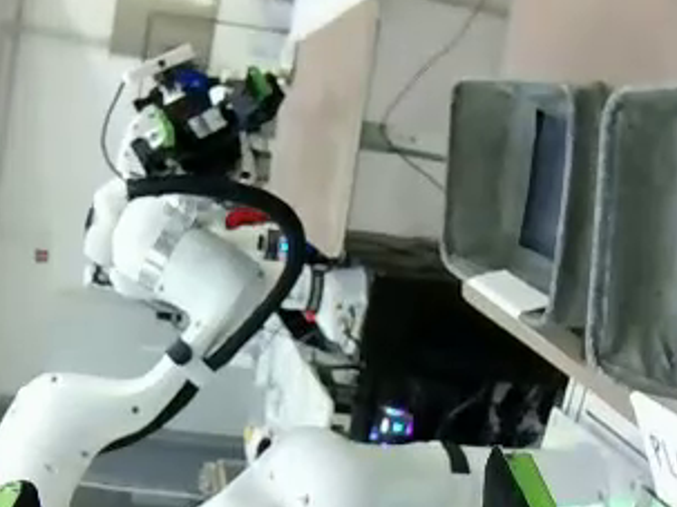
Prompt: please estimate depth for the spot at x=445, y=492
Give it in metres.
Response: 0.84 meters.

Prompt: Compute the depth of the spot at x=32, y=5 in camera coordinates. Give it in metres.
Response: 4.89 meters.

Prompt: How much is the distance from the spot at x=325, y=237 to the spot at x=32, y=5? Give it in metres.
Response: 3.81 meters.

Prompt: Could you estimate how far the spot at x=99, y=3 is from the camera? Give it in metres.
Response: 5.01 meters.

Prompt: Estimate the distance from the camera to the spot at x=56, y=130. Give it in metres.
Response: 5.05 meters.

